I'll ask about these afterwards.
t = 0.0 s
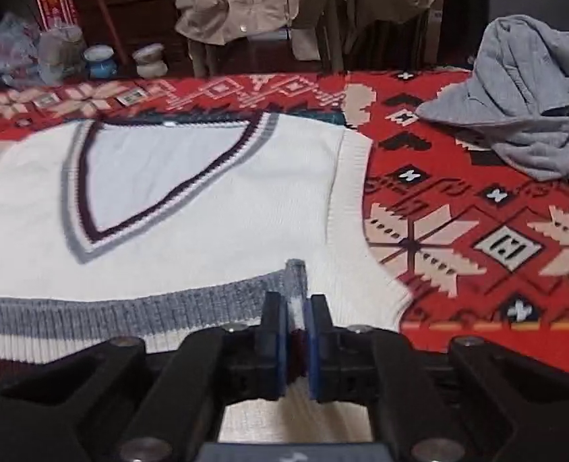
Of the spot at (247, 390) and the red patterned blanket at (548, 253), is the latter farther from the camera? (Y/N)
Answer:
Y
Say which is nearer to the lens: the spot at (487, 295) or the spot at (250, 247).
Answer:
The spot at (487, 295)
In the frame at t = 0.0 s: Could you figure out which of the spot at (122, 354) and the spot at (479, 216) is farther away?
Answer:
The spot at (479, 216)
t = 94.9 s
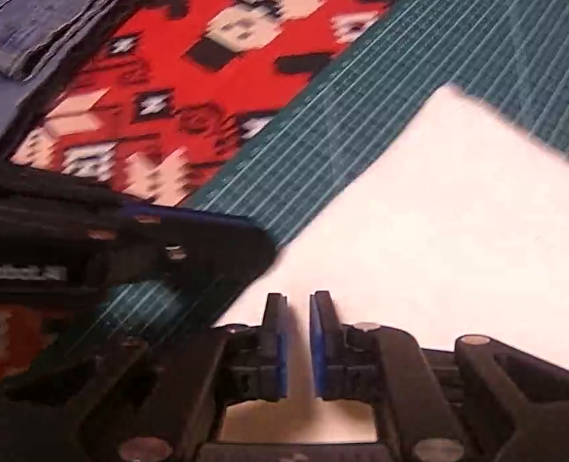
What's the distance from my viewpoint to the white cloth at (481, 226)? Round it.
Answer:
7 inches
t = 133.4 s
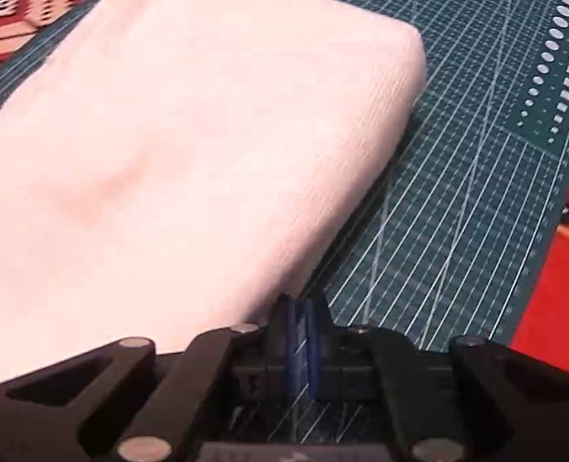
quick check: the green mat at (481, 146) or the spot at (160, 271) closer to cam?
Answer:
The spot at (160, 271)
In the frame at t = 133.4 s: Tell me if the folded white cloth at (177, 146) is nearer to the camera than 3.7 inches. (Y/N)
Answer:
N
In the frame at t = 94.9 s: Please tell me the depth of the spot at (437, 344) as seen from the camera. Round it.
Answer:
6 inches
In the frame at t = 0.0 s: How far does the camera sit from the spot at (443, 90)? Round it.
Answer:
18 inches
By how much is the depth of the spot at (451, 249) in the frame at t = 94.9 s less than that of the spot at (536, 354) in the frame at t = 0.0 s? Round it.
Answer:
3 inches
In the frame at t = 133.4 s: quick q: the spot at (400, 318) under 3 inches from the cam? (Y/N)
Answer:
N
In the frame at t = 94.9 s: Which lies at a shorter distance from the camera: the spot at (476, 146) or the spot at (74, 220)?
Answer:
The spot at (74, 220)
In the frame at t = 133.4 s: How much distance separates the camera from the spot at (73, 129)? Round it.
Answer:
7 inches
